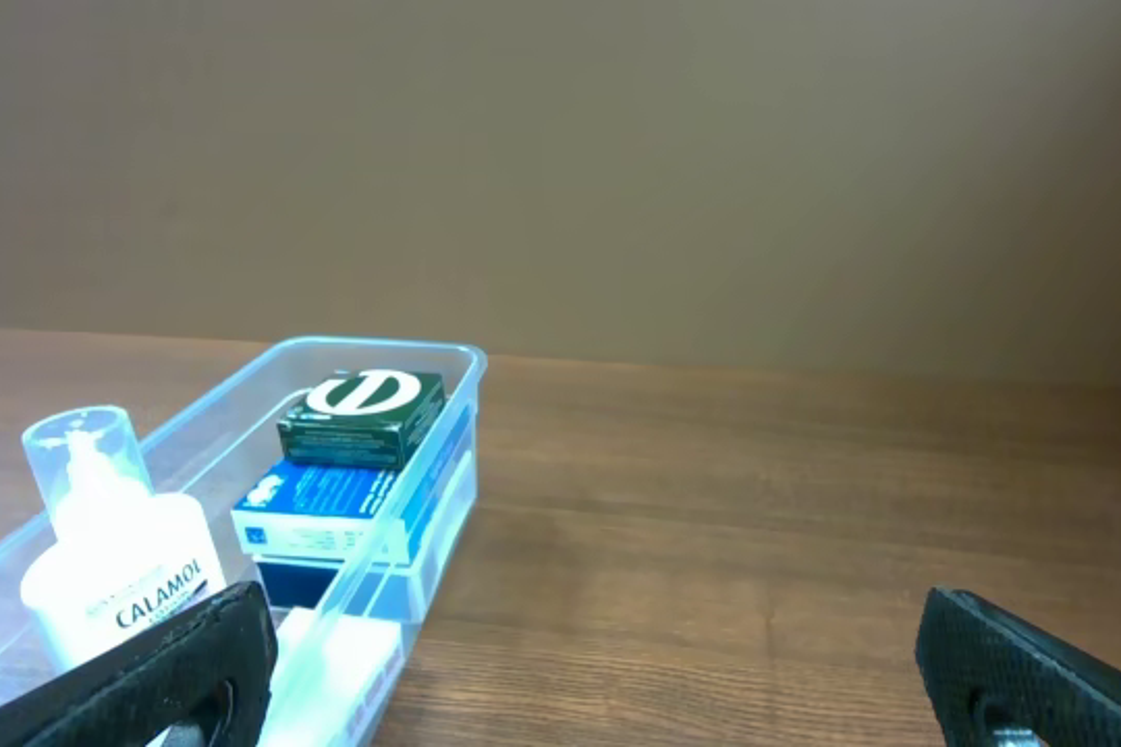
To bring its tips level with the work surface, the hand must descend 19.0 centimetres.
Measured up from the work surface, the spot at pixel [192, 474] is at 6.4 centimetres.
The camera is 26.2 centimetres above the work surface.
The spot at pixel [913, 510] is 0.0 centimetres above the work surface.
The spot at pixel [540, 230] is 12.0 centimetres above the work surface.
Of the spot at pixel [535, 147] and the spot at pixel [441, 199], the spot at pixel [535, 147] is higher.
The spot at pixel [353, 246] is 9.9 centimetres above the work surface.
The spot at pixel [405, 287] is 6.2 centimetres above the work surface.
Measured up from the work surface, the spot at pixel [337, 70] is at 24.5 centimetres.
